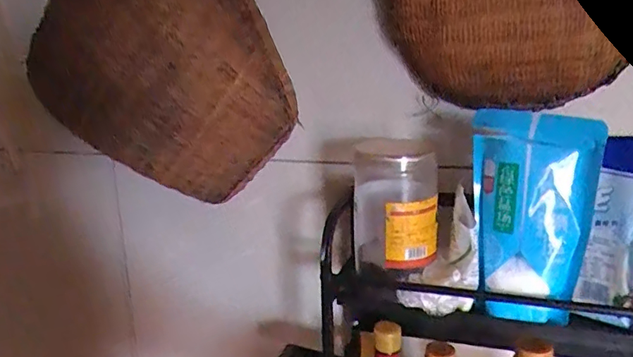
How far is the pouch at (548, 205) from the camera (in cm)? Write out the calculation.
Edge pixels: (541, 113), (521, 321)
Actual size ≈ 19.6 cm
Apparent size = sqrt((541 - 521)^2 + (321 - 113)^2) = 209 px
Focal length ≈ 500 px
Depth = focal length * actual size / apparent size = 500 * 19.6 / 209 = 46.9 cm
